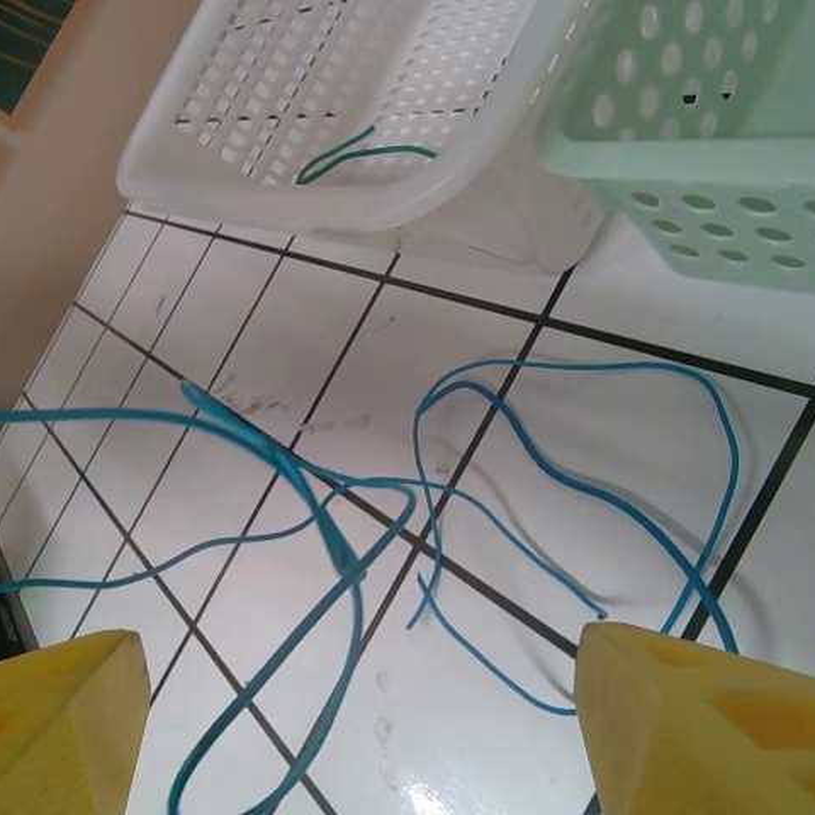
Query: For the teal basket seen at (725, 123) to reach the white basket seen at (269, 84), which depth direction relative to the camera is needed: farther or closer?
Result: farther
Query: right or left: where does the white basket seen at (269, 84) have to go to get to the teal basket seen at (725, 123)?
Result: right
